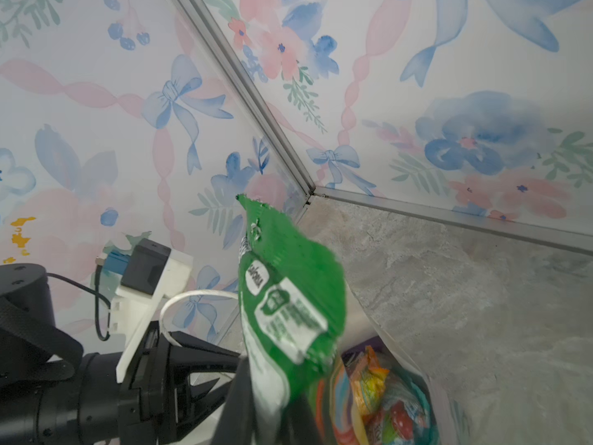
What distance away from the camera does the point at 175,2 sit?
471 mm

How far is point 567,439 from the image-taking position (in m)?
0.325

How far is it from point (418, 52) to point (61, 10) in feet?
1.651

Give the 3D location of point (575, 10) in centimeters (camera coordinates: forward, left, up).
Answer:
(27.0, -24.3, 17.6)

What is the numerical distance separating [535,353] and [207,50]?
2.226ft

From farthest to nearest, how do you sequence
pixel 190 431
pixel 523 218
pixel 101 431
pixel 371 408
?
pixel 523 218, pixel 371 408, pixel 190 431, pixel 101 431

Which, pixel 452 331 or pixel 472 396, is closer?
pixel 472 396

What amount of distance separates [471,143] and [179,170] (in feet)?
1.632

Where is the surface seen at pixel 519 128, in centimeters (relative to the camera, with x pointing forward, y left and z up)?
(37.2, -27.3, 11.0)

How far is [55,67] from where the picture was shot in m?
0.371

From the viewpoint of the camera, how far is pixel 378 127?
1.628 ft

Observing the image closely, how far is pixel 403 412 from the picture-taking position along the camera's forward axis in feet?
0.857

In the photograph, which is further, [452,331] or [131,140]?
[131,140]

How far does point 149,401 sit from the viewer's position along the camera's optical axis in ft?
0.599

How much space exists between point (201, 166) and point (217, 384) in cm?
42.3

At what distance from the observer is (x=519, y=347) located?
38.3 cm

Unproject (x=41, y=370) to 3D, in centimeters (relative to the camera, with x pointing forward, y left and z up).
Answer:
(17.8, 17.8, -9.6)

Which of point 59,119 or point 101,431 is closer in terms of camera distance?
point 101,431

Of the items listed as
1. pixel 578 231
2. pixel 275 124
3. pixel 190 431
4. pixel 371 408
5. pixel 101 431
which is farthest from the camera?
pixel 275 124

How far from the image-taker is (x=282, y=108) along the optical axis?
60.1 cm

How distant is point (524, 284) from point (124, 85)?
0.674 m

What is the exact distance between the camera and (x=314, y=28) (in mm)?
413

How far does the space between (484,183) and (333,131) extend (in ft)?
0.877
